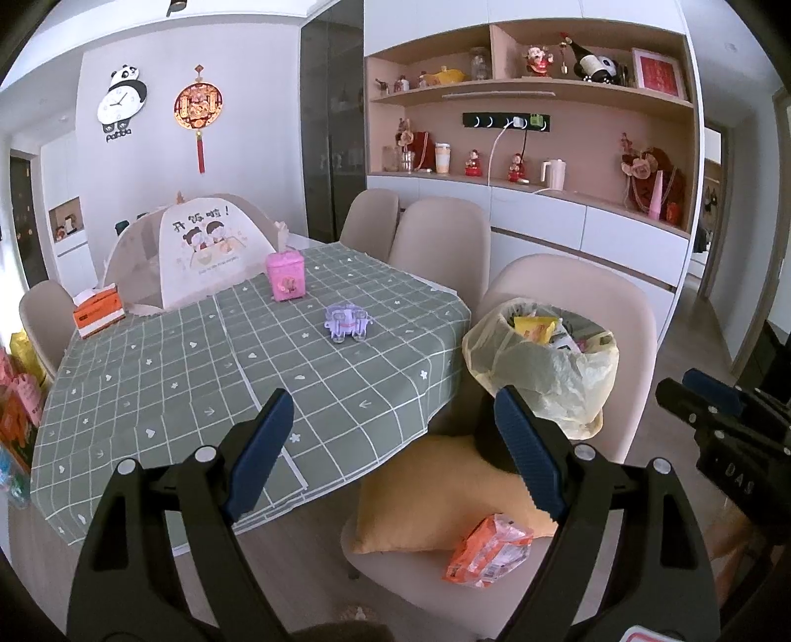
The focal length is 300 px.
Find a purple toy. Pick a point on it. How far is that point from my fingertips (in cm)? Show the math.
Where the fingertips would meet: at (392, 393), depth ≈ 13.1 cm
Purple toy: at (346, 324), depth ≈ 48.6 cm
Forward = object depth − fingertip depth = 48.6 − 13.1 = 35.5 cm
Right of the fingertips ≈ -7.4 cm
Down from the fingertips ≈ -1.9 cm
Distance = √(forward² + right² + down²) = √(35.5² + (-7.4)² + (-1.9)²) = 36.3 cm
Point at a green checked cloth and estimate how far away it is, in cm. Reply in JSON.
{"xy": [197, 366], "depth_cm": 42.6}
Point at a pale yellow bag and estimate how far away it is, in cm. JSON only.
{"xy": [549, 370], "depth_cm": 37.3}
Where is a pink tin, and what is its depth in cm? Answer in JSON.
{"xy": [285, 273], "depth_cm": 59.3}
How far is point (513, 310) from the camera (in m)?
0.54
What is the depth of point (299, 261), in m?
0.59
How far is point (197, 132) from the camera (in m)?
1.53
